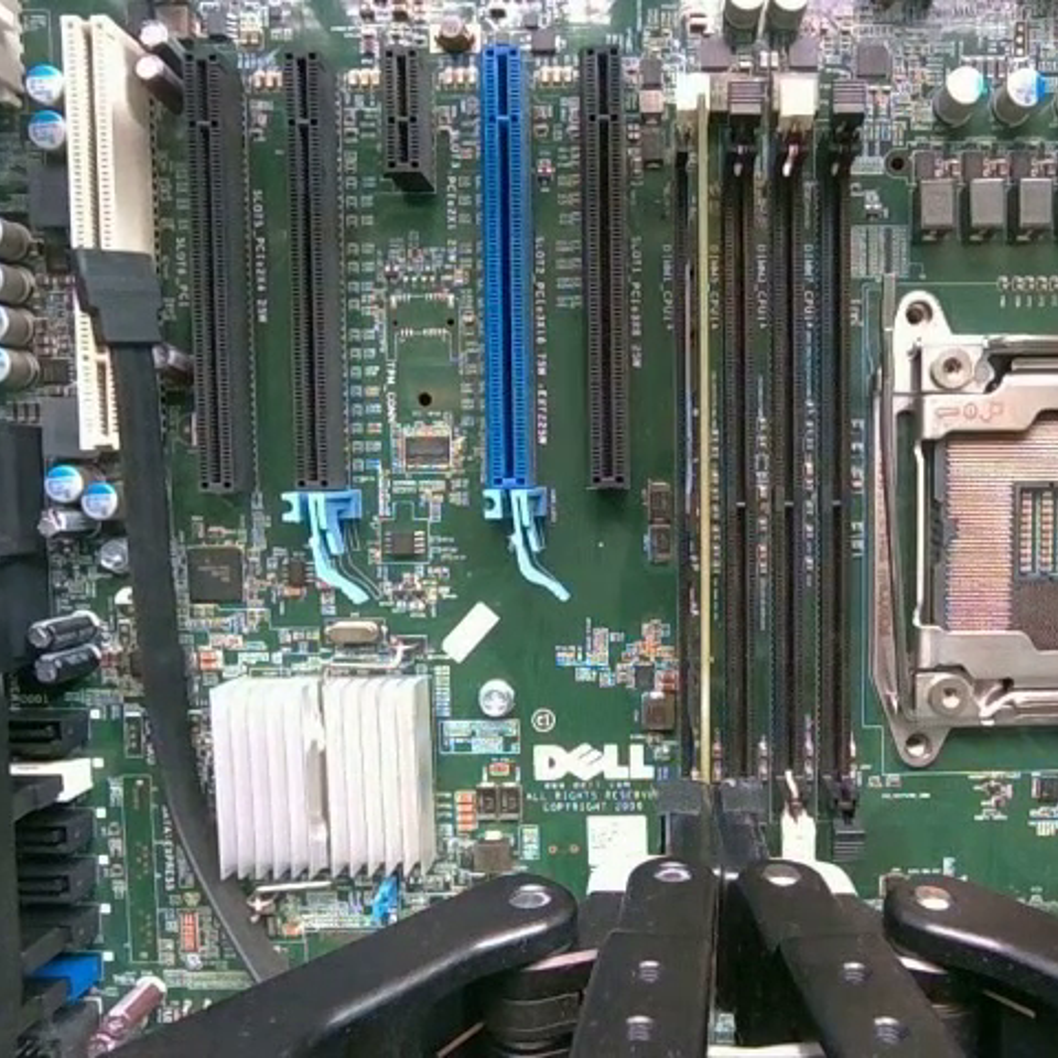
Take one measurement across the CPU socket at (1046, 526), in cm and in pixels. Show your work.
Actual span ≈ 8.4 cm
Edges: (1043, 336), (1050, 724)
Apparent span = √((1050 − 1043)² + (724 − 336)²) = 388 px
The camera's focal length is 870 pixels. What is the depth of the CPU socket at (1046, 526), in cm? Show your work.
Distance = focal length × actual span / apparent span = 870 × 8.4 / 388 = 18.8 cm
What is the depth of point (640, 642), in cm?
19.2
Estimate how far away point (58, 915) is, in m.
0.189
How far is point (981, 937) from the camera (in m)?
0.093
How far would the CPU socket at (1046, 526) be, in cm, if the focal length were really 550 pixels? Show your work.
Distance = focal length × actual span / apparent span = 550 × 8.4 / 388 = 11.9 cm
